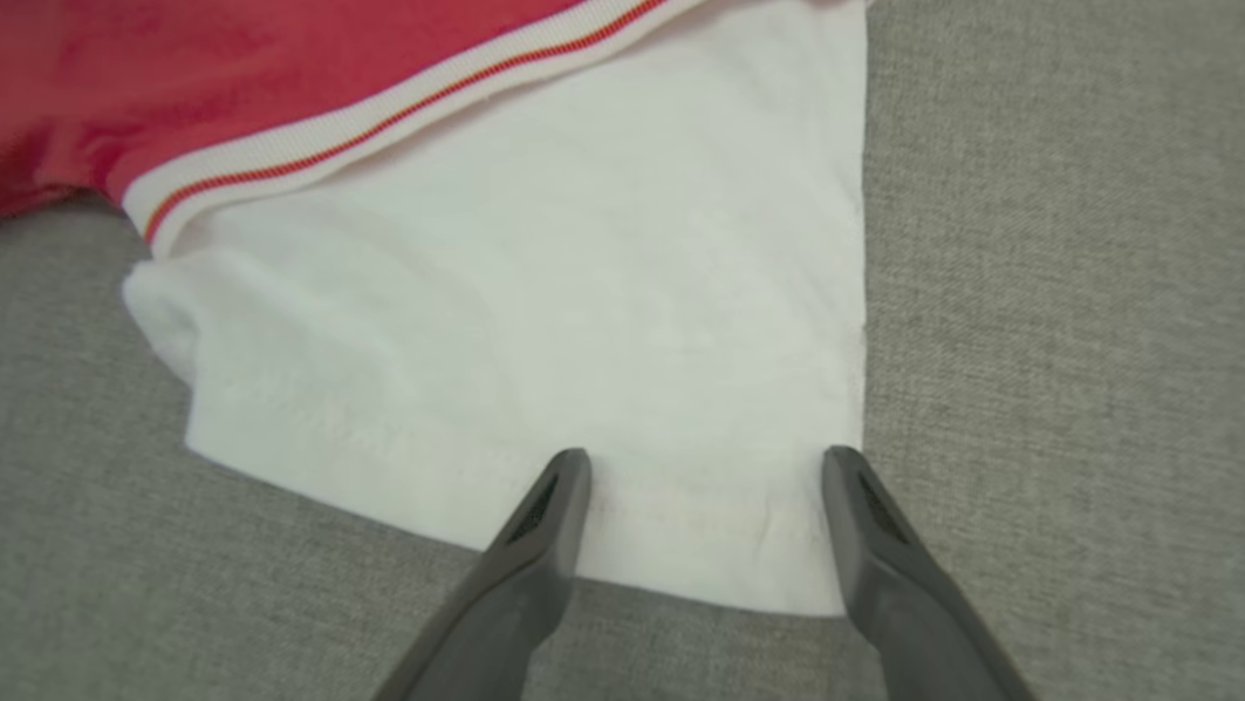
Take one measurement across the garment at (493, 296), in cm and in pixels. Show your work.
Physical span ~ 13.4 cm
Edges: (125, 295), (863, 298)
Span in the image = sqrt((863 - 125)**2 + (298 - 295)**2) = 738 px
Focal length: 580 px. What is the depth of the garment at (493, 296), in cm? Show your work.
Distance from the camera = focal length * physical span / span in the image = 580 * 13.4 / 738 = 10.5 cm
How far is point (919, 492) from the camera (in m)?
0.099
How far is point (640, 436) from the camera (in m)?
0.105
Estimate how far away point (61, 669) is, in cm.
10.3
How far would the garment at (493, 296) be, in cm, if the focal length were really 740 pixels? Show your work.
Distance from the camera = focal length * physical span / span in the image = 740 * 13.4 / 738 = 13.4 cm
